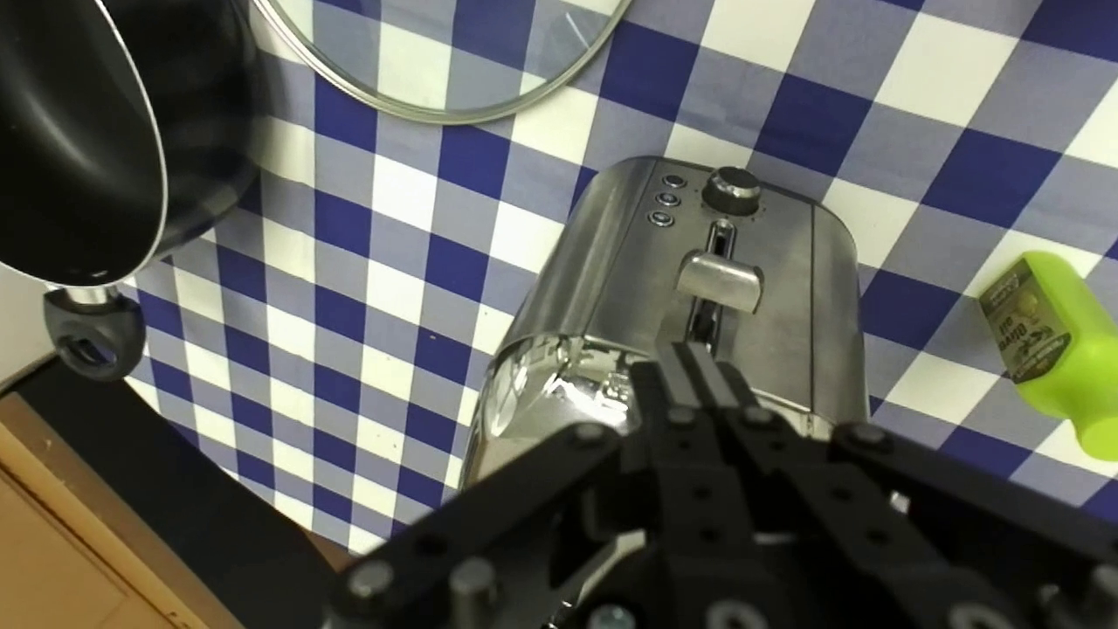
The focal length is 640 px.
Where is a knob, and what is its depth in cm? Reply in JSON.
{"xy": [731, 190], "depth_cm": 29.9}
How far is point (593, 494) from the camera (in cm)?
11.5
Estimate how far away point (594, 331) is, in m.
0.236
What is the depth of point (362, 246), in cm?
46.0
